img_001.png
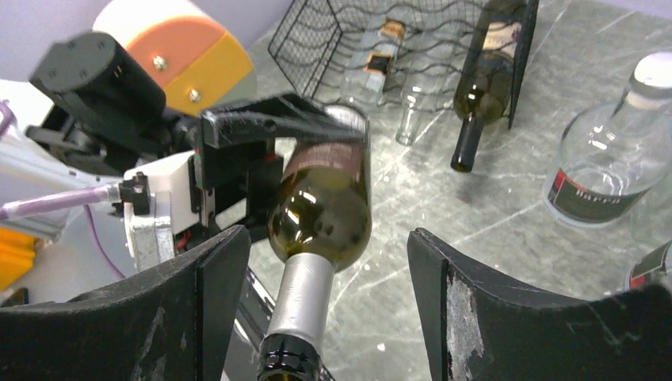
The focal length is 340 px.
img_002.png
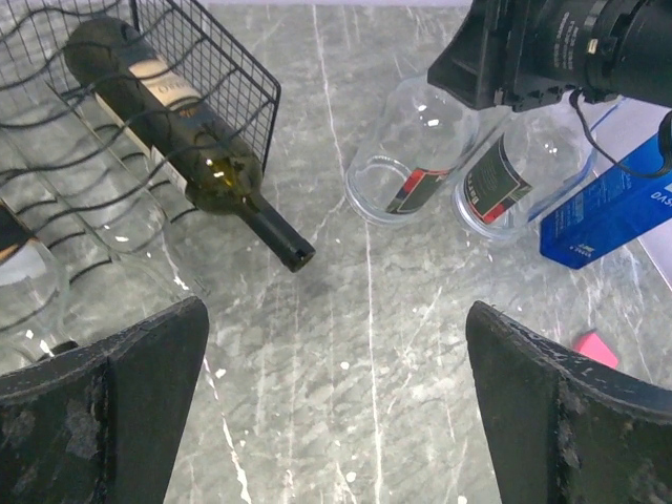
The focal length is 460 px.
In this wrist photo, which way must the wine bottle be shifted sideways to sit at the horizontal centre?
Right
